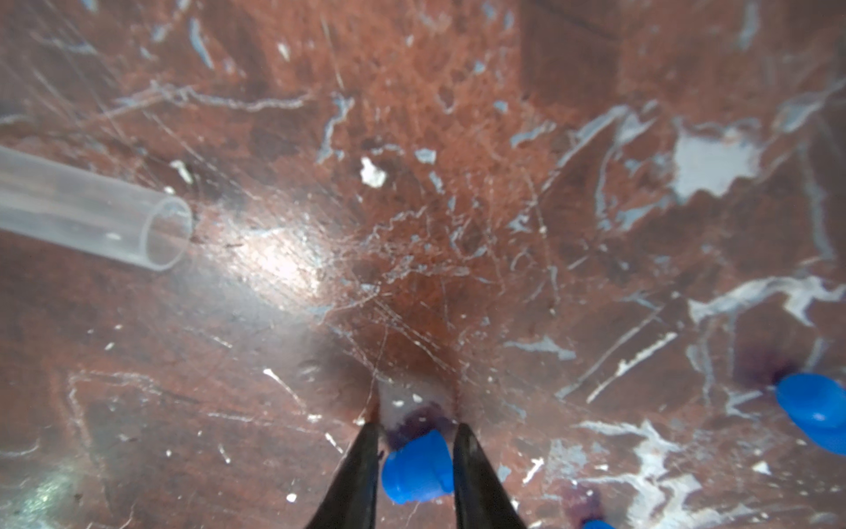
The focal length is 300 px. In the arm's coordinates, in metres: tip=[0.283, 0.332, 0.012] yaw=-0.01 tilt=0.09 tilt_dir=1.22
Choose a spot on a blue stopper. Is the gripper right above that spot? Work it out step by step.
Blue stopper: at (418, 467)
Spot straight below the gripper: (415, 436)
Error right in the image ≈ 0.001 m
Error up in the image ≈ -0.003 m
Image right, in the arm's axes = (cos(yaw), sin(yaw)) = (cos(-0.01), sin(-0.01)) = (1.000, -0.010)
Image up, in the arm's axes = (-sin(yaw), cos(yaw)) = (0.010, 1.000)
Move = error right × image right + error up × image up = 0.001 × (1.000, -0.010) + (-0.003) × (0.010, 1.000) = (0.001, -0.003) m
Target = tip + move = (0.283, 0.332) + (0.001, -0.003) = (0.284, 0.329) m
Length of the move = √(0.001² + (-0.003)²) = 0.003 m
Lined up (within 0.02 m)? 0.003 < 0.02, so yes
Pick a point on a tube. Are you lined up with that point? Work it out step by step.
Tube: at (80, 210)
Spot straight below the gripper: (415, 436)
Error right in the image ≈ -0.077 m
Error up in the image ≈ 0.067 m
Image right, in the arm's axes = (cos(yaw), sin(yaw)) = (cos(-0.01), sin(-0.01)) = (1.000, -0.010)
Image up, in the arm's axes = (-sin(yaw), cos(yaw)) = (0.010, 1.000)
Move = error right × image right + error up × image up = -0.077 × (1.000, -0.010) + 0.067 × (0.010, 1.000) = (-0.076, 0.068) m
Target = tip + move = (0.283, 0.332) + (-0.076, 0.068) = (0.207, 0.400) m
Length of the move = √((-0.076)² + 0.068²) = 0.102 m
Lined up (within 0.02 m)? 0.102 ≥ 0.02, so no
